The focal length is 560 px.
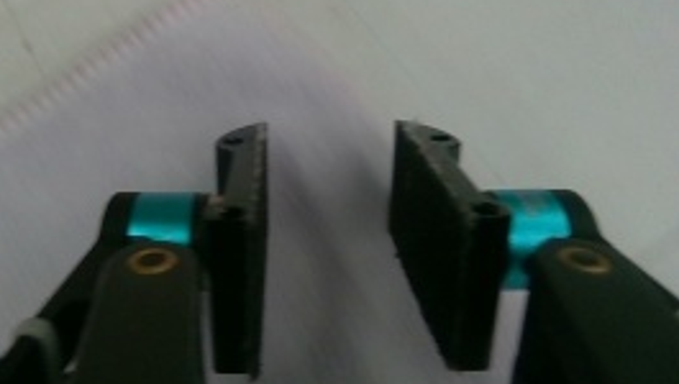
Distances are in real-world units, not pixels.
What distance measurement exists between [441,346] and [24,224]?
3.83 inches

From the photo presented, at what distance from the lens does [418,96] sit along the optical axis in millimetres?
145

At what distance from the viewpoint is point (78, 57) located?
0.14m

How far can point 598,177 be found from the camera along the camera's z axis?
14.2 centimetres

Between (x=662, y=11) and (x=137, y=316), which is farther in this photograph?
(x=662, y=11)

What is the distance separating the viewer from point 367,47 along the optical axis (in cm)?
14.9

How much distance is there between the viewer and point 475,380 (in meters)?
0.12

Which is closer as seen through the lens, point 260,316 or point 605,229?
point 260,316

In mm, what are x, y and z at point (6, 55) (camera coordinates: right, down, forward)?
(-90, -37, 138)

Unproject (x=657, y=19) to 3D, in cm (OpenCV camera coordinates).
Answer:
(8.7, -4.8, 16.1)

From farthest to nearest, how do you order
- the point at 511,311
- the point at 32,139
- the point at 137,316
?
the point at 32,139 → the point at 511,311 → the point at 137,316

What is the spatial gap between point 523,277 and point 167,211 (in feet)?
0.17

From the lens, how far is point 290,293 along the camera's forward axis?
125 mm

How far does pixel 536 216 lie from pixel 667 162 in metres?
0.08

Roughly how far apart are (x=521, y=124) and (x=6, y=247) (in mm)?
128

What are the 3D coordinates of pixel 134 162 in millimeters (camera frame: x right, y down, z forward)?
(-50, -7, 131)

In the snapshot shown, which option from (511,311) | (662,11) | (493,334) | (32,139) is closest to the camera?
(493,334)

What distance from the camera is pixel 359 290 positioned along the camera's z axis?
0.414 feet

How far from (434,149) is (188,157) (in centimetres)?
6.6

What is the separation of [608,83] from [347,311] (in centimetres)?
9.1

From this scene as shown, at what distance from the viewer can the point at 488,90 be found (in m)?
0.15

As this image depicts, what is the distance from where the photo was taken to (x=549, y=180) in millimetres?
140

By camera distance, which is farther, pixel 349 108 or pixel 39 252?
pixel 349 108
